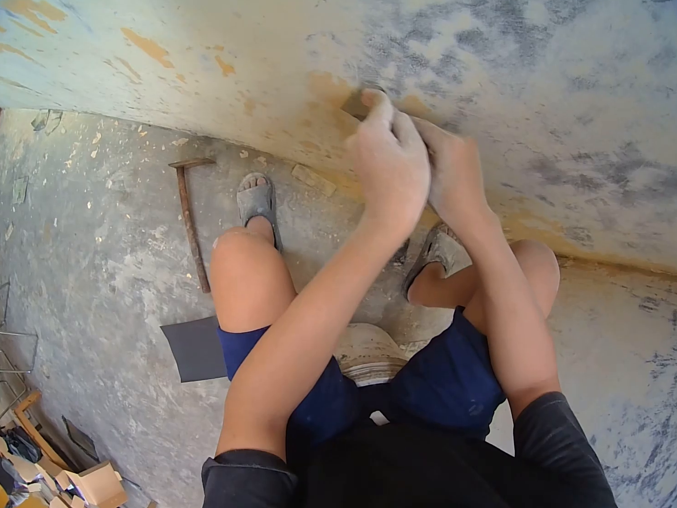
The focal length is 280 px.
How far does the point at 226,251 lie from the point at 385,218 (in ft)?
0.557

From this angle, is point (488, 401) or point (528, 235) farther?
point (528, 235)

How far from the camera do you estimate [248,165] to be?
0.791m

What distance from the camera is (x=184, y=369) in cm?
82.0

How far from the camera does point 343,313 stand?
25.9 centimetres

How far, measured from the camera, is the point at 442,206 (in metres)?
0.272

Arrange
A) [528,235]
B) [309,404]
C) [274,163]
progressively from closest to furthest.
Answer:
[309,404]
[528,235]
[274,163]

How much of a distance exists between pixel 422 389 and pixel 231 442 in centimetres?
29.7

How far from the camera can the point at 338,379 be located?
39.6cm

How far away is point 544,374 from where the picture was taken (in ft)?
0.868

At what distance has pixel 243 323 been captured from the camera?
295 mm

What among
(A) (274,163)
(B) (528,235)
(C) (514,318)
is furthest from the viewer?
(A) (274,163)

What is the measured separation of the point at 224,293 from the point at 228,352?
0.081 metres

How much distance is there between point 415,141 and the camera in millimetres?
248

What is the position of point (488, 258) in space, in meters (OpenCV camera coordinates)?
(0.160, 0.005, 0.269)

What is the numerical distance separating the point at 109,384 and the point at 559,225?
1.636m

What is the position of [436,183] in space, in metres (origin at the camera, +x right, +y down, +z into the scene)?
(0.098, -0.071, 0.265)

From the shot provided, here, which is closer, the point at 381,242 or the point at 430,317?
the point at 381,242

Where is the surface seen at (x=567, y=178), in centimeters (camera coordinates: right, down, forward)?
(28.5, -9.5, 25.4)

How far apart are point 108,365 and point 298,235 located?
1.007 meters

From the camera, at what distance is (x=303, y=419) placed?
0.313 metres

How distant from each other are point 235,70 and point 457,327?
0.507m
